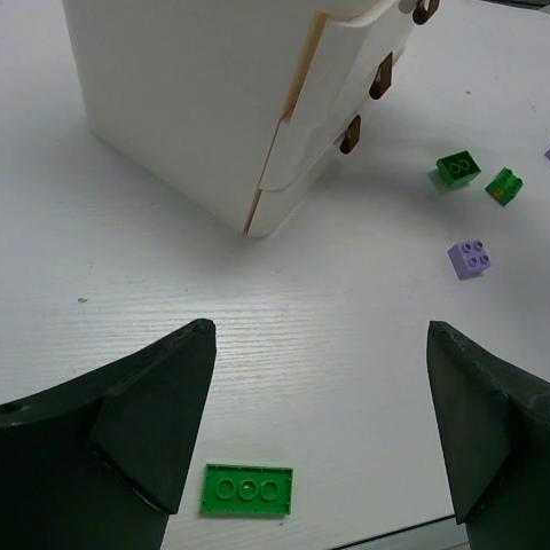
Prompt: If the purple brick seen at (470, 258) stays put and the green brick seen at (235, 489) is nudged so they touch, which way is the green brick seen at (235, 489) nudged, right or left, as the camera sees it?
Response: right

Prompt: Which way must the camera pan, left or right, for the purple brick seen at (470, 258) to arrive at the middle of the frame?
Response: right

